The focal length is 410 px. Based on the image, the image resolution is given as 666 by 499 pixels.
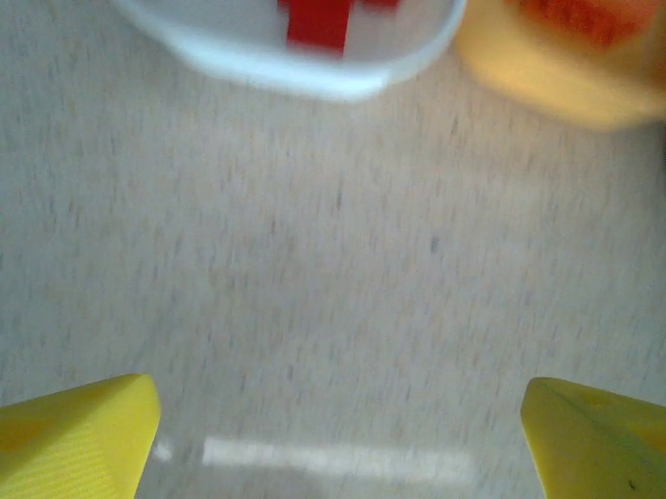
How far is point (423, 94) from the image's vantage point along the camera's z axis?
9.58 inches

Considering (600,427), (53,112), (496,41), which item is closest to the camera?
(600,427)

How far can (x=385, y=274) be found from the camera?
0.242m

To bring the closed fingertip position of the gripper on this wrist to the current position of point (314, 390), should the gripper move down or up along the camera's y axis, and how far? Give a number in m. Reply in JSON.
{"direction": "down", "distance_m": 0.049}

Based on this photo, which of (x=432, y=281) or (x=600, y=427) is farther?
(x=432, y=281)

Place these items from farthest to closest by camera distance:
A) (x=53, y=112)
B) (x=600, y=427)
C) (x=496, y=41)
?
(x=53, y=112), (x=496, y=41), (x=600, y=427)

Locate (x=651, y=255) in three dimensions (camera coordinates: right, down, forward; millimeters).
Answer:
(213, 4, 268)

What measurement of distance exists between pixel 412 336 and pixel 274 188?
120mm

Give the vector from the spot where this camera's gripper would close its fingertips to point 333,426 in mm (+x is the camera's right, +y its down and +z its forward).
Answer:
(-1, 71, 146)

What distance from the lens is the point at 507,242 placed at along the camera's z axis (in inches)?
9.95

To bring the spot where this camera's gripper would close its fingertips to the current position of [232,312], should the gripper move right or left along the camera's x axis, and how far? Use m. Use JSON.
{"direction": "left", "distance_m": 0.058}

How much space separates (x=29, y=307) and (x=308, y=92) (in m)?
0.192

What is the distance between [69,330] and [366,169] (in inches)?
7.38

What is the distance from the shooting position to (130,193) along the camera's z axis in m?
0.220

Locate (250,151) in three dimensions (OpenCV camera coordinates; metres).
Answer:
(-0.047, -0.055, 0.229)

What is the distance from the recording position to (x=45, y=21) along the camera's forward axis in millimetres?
213

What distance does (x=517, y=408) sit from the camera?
256 millimetres

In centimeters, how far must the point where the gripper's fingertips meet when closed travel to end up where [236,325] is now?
14.8

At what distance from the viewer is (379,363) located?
24.2cm

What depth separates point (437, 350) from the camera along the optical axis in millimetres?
247

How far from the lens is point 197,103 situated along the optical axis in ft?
0.737

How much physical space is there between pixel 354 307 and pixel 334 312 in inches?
0.48

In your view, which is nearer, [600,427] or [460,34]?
[600,427]

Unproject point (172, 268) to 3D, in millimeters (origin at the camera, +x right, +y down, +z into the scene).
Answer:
(-89, 11, 224)

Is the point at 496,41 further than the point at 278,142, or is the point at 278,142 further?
the point at 278,142

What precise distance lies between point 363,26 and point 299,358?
0.644 feet

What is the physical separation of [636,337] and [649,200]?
92 millimetres
